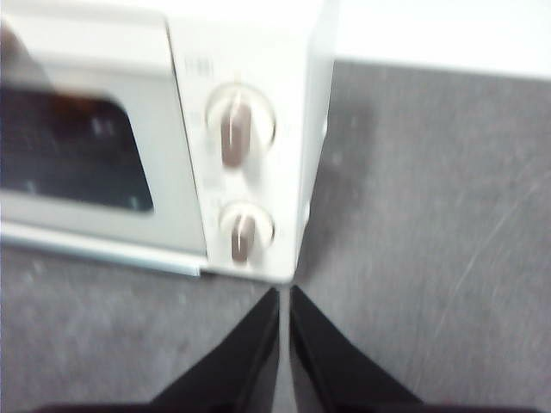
which is nearer, the spot at pixel (346, 361) or the spot at pixel (242, 273) Answer: The spot at pixel (346, 361).
which is nearer, the spot at pixel (43, 237) or the spot at pixel (306, 92) Answer: The spot at pixel (306, 92).
which is nearer, the spot at pixel (366, 342) or the spot at pixel (96, 24) Answer: The spot at pixel (96, 24).
Report the point-to-point distance between the spot at pixel (306, 92) and the spot at pixel (366, 342). Answer: 18.7 cm.
Find the depth of the spot at pixel (138, 322). Answer: 28.8 cm.
